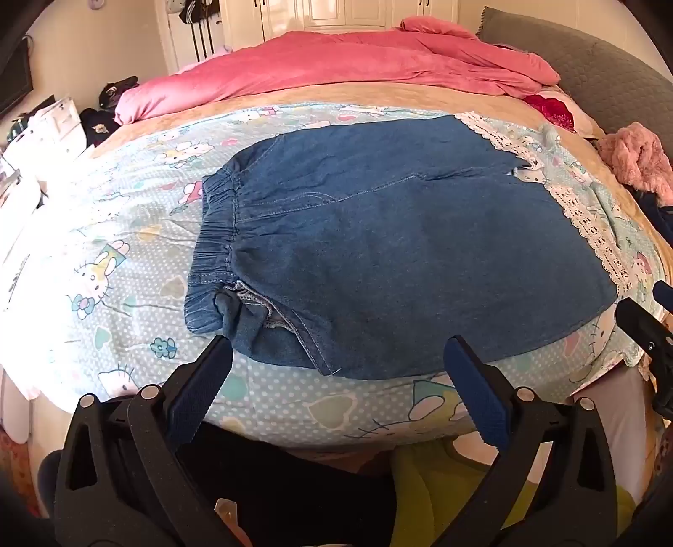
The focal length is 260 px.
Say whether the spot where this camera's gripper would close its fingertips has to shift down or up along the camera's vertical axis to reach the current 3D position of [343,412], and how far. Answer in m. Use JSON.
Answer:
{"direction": "down", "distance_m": 0.064}

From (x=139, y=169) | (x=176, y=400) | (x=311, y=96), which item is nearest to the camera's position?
(x=176, y=400)

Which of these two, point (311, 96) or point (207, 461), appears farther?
point (311, 96)

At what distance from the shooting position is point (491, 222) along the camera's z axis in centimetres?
22.4

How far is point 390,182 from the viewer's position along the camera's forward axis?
0.267m

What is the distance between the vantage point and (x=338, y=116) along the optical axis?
1.393ft

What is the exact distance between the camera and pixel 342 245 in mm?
218

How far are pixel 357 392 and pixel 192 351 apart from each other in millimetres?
128

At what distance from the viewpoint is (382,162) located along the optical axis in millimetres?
306

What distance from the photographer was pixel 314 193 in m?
0.266

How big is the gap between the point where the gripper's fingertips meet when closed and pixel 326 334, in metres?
0.028

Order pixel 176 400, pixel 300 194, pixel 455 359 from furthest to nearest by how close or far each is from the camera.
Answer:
1. pixel 300 194
2. pixel 455 359
3. pixel 176 400

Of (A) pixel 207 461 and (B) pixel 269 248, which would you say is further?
(B) pixel 269 248

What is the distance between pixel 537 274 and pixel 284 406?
24.5 cm

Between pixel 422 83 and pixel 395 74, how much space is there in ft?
0.317

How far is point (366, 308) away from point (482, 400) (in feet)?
0.383

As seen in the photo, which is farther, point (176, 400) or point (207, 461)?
point (207, 461)

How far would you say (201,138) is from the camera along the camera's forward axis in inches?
16.25

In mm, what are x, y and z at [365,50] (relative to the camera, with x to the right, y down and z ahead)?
(95, -699, 612)

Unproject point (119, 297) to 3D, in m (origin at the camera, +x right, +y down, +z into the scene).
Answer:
(-0.225, 0.030, 0.198)

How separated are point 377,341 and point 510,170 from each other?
0.339 m

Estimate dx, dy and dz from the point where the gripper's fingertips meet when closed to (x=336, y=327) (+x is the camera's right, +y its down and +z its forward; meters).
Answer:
(0.001, 0.003, 0.030)

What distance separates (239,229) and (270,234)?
1.20 inches

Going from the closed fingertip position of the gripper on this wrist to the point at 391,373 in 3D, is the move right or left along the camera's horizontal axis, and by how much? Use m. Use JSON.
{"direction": "right", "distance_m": 0.036}

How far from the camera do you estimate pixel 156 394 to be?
6.1cm

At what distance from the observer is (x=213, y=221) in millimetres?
225

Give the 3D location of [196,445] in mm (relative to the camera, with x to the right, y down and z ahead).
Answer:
(-100, 127, 133)
